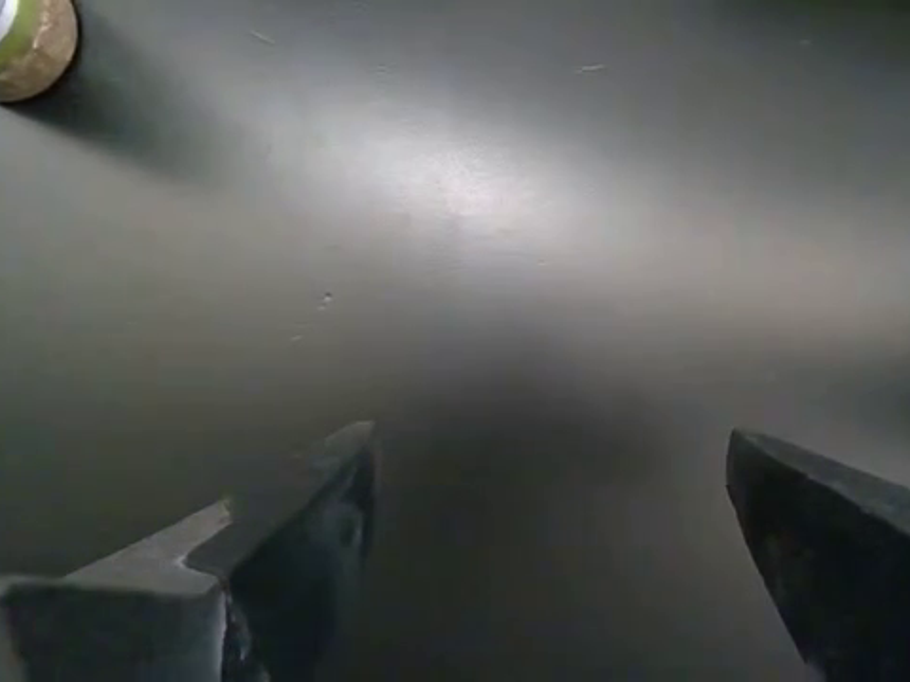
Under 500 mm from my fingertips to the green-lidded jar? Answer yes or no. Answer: yes
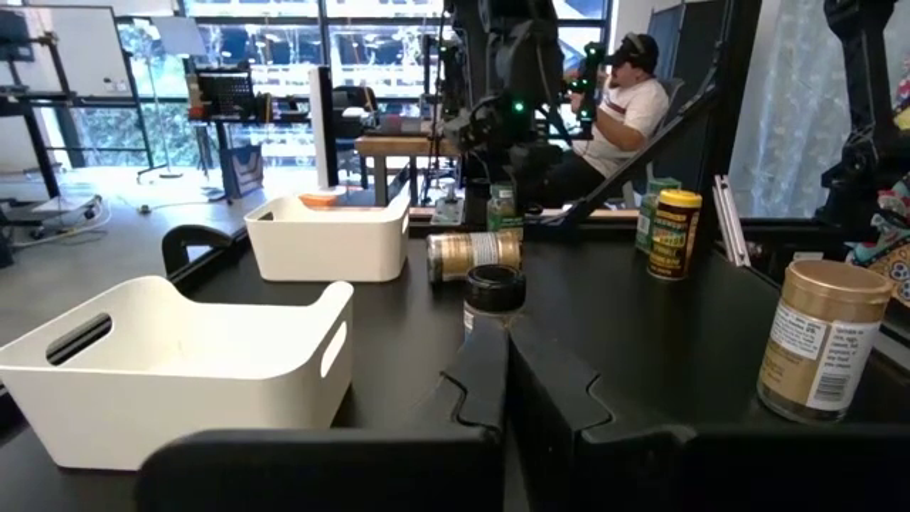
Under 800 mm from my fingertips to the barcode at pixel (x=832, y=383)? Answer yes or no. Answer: yes
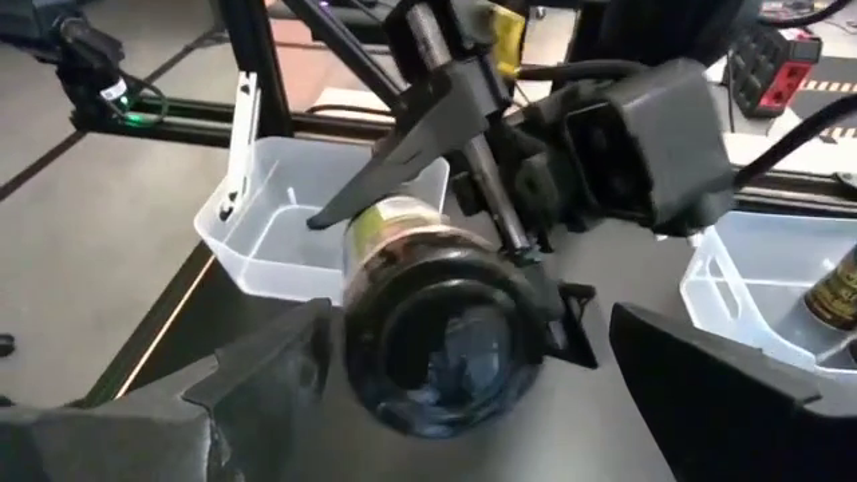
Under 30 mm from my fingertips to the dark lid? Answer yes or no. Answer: yes
